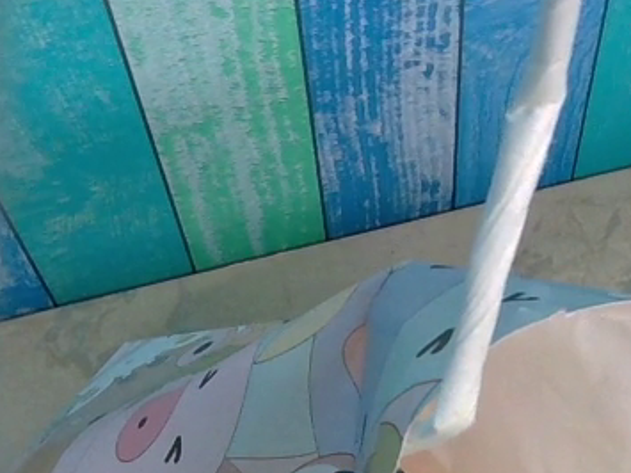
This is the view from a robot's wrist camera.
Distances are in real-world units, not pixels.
Pixel 267,77 lies at a distance from pixel 75,98 of about 10cm.
The distance from the camera to pixel 185,201 is 45cm.
Measured point to point, pixel 185,201 and pixel 13,205 are 10cm apart.
The camera is separated from pixel 13,205 by 42cm.
From pixel 626,242 to pixel 31,239 it is 38cm.
The distance from the camera to pixel 267,77 is 40cm.
The camera is separated from pixel 626,242 by 44cm.
